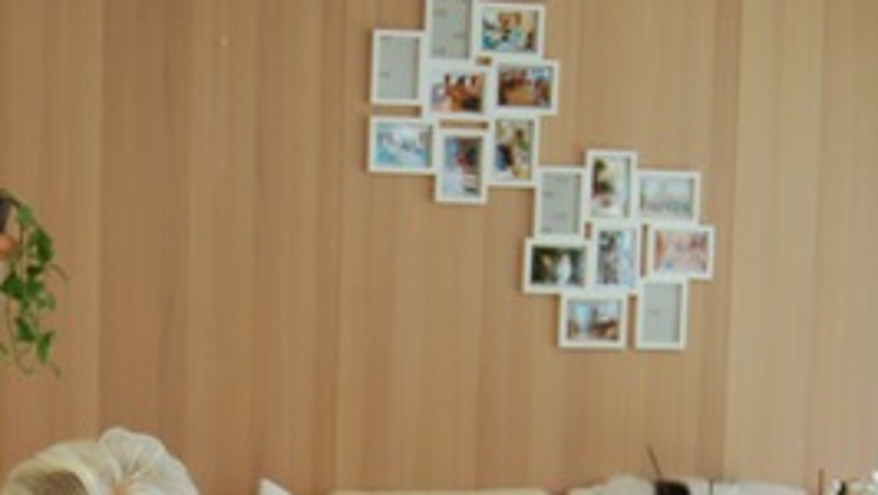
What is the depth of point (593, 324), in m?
8.62
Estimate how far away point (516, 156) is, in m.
8.45
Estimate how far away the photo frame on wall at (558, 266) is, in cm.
853.9
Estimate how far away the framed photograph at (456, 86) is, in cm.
834.4
